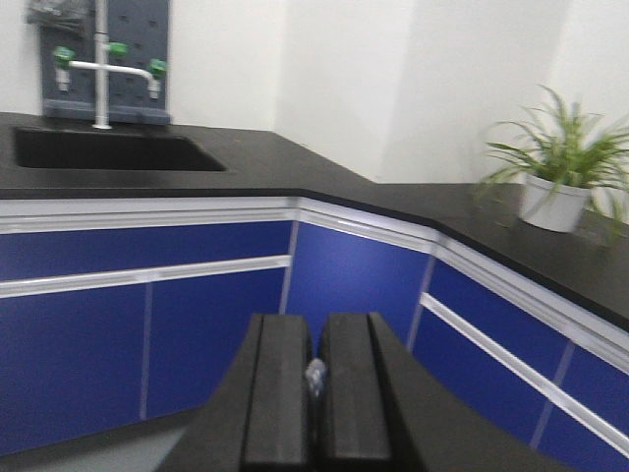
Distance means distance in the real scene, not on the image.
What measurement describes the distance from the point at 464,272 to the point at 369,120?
1.879 ft

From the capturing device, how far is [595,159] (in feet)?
4.111

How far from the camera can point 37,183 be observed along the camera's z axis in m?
0.993

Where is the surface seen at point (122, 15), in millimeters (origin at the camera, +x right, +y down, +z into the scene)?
(-609, -650, 1557)

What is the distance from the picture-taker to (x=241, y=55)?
1.812 metres

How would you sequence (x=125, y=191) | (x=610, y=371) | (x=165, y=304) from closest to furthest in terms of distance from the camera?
(x=610, y=371), (x=125, y=191), (x=165, y=304)

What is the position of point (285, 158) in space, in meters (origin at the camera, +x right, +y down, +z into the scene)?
(-0.091, -0.194, 1.550)

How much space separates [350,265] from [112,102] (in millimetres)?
971

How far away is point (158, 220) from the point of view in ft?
3.690

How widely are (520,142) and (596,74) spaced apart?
1.052ft

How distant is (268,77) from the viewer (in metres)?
1.889

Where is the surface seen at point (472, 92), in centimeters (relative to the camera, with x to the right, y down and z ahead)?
(51.7, -41.3, 159.1)

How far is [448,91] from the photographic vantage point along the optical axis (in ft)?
5.034

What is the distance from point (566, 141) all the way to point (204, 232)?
95.5 centimetres

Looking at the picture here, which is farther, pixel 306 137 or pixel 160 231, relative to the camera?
pixel 306 137

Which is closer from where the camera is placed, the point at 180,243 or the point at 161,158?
the point at 180,243

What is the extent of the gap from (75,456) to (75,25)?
123.2 cm

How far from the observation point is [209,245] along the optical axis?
47.92 inches

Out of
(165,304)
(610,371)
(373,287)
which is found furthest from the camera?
(373,287)

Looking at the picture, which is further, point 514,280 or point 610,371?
point 514,280

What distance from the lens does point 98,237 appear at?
1074 millimetres

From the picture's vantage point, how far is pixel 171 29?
1.665m

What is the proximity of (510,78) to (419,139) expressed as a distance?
421 mm
